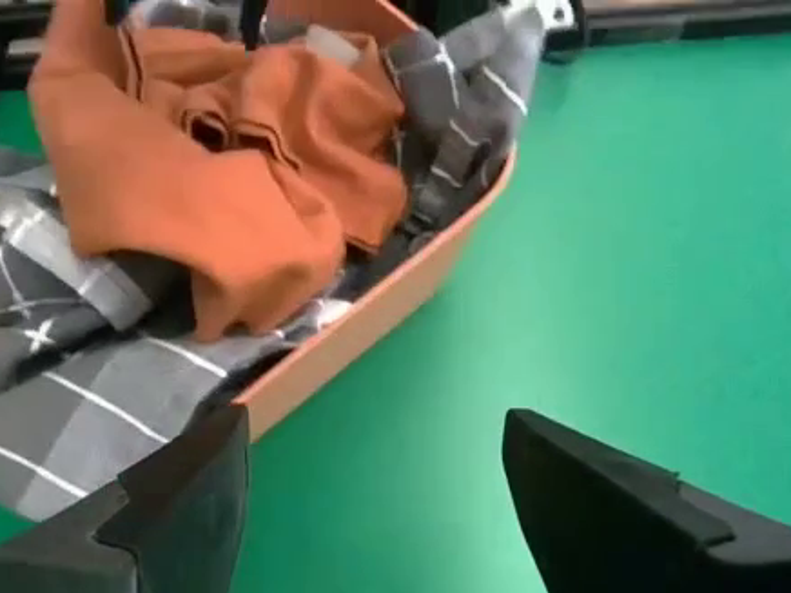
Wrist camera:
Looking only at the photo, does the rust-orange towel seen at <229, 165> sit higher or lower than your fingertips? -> higher
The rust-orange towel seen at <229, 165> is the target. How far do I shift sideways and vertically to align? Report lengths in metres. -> 0.046 metres left, 0.036 metres up
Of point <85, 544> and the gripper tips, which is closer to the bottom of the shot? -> point <85, 544>
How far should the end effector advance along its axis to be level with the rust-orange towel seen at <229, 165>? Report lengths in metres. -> approximately 0.128 metres
